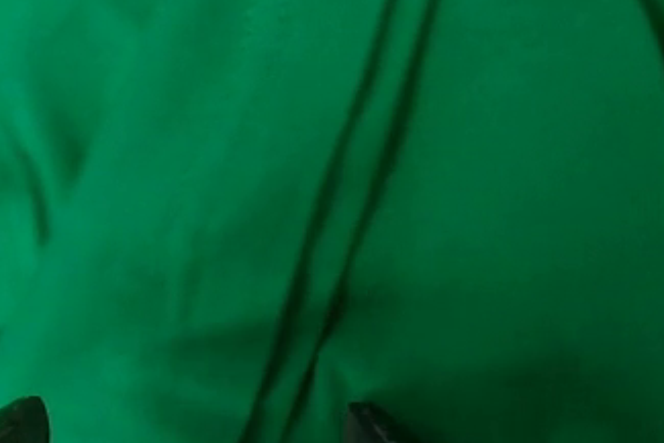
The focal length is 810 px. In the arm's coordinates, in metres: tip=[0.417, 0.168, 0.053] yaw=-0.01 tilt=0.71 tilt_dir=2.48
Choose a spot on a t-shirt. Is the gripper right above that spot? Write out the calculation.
T-shirt: pixel (207, 139)
Spot straight below the gripper: (261, 365)
Gap right in the image ≈ -0.012 m
Gap up in the image ≈ 0.046 m
Image right, in the arm's axes = (cos(yaw), sin(yaw)) = (cos(-0.01), sin(-0.01)) = (1.000, -0.010)
Image up, in the arm's axes = (-sin(yaw), cos(yaw)) = (0.010, 1.000)
Move = gap right × image right + gap up × image up = -0.012 × (1.000, -0.010) + 0.046 × (0.010, 1.000) = (-0.012, 0.046) m
New position = tip + move = (0.417, 0.168) + (-0.012, 0.046) = (0.405, 0.214) m
Length of the move = √((-0.012)² + 0.046²) = 0.048 m
Lined up (within 0.02 m)? 0.048 ≥ 0.02, so no
